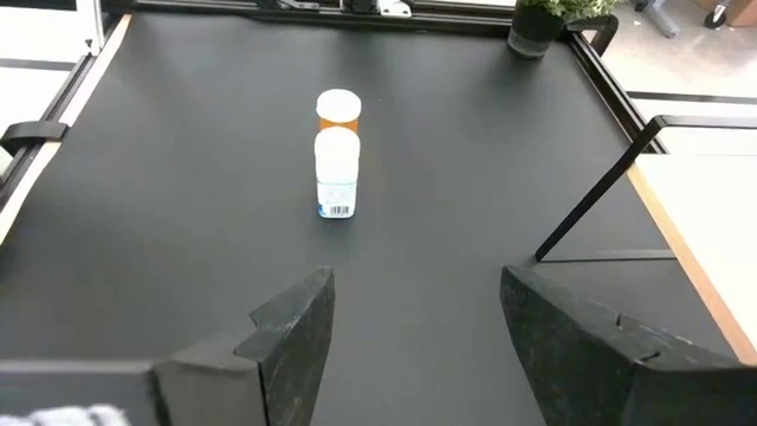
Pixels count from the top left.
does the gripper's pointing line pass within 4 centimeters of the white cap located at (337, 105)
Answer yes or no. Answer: no
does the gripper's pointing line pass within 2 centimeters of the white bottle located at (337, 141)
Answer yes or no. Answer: no
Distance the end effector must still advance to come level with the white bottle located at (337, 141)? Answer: roughly 24.4 centimeters
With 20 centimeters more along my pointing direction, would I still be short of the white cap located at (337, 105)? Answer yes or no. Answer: yes
